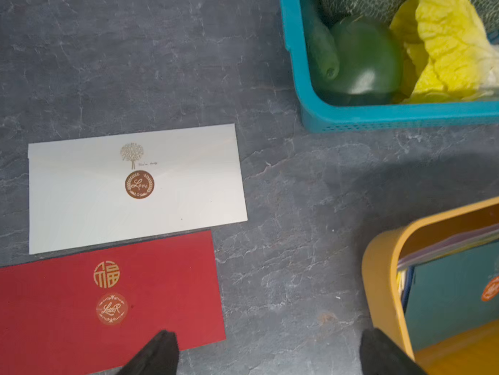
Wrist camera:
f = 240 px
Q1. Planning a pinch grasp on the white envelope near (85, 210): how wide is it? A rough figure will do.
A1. Around 11 cm across.

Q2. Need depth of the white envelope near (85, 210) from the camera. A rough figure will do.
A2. Roughly 26 cm from the viewpoint.

